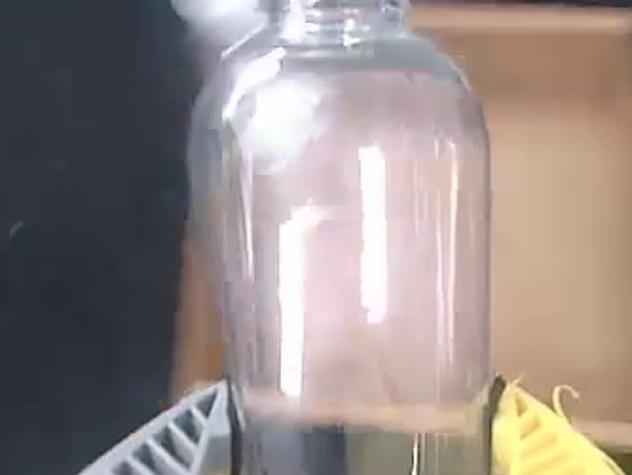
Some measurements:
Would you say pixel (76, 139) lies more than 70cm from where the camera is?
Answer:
no
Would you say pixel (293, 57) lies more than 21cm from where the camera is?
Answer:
no
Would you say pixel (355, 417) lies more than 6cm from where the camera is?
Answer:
yes
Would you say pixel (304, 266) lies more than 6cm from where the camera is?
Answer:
yes
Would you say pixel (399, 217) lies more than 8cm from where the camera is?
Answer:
yes
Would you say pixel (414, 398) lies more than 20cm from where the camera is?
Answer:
no
